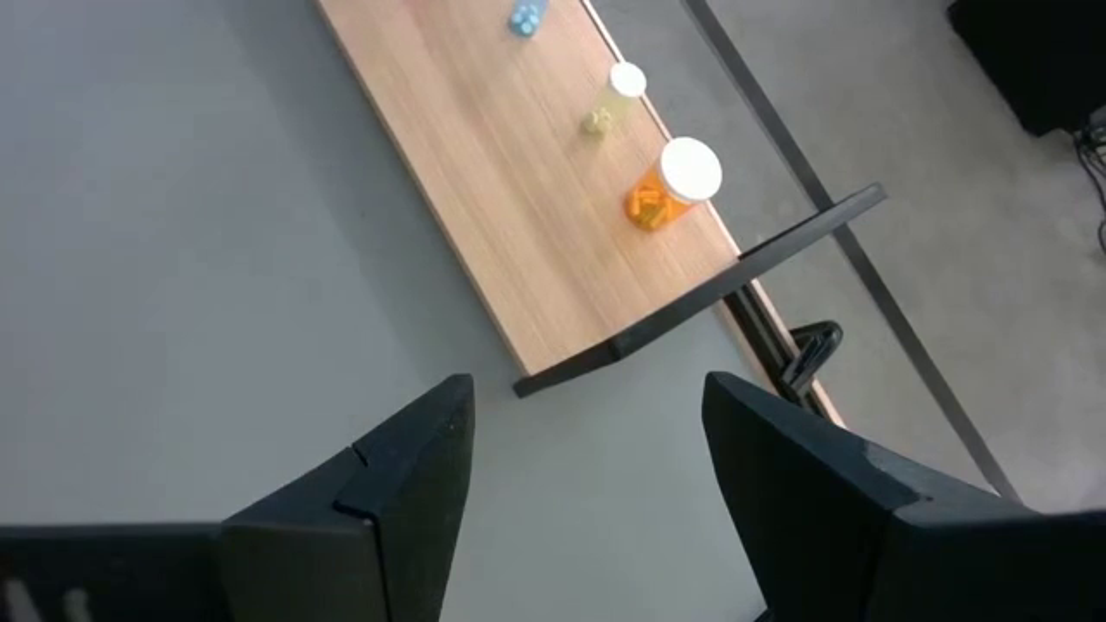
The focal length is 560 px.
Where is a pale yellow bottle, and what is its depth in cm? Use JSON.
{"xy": [624, 88], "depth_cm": 37.4}
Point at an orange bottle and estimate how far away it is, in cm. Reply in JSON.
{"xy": [678, 184], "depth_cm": 36.5}
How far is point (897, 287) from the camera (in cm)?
162.7
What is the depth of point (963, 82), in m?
1.929
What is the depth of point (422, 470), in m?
0.074
